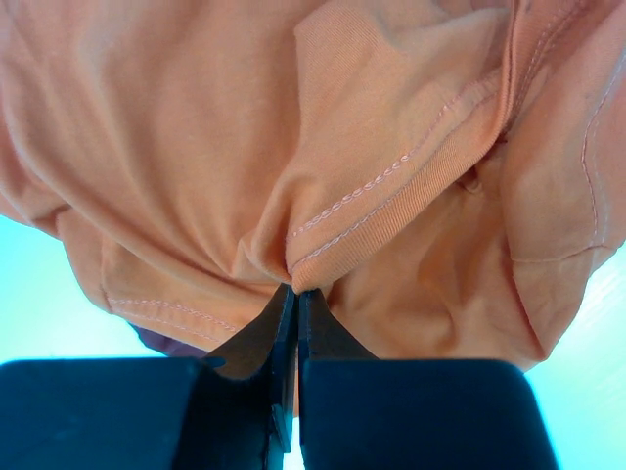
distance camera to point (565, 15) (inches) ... 4.9
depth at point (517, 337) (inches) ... 5.8
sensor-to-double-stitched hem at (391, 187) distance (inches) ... 5.0
